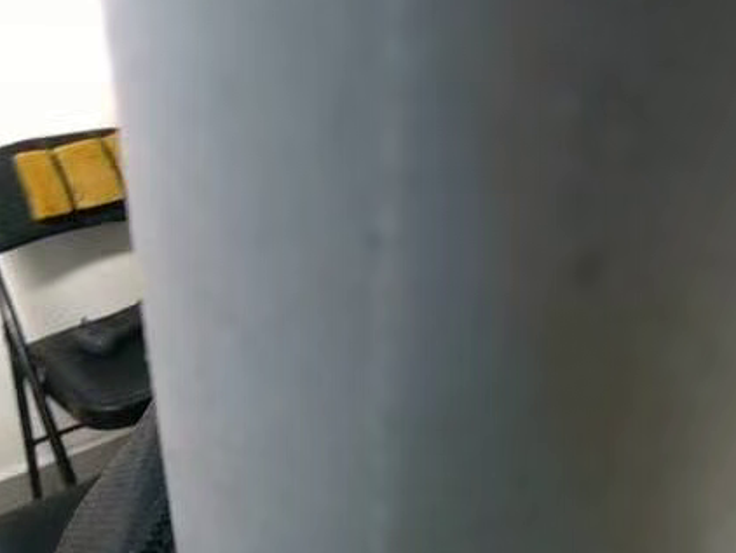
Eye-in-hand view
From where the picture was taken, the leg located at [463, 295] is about 51 millimetres away.
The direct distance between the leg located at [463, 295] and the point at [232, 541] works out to 31 millimetres.
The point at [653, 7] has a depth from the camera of 46 millimetres.
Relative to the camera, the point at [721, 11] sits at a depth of 47 millimetres.
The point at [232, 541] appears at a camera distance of 61 millimetres.
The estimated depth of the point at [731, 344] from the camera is 54 millimetres.
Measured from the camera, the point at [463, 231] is 49 millimetres away.
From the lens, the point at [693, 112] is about 48 millimetres away.
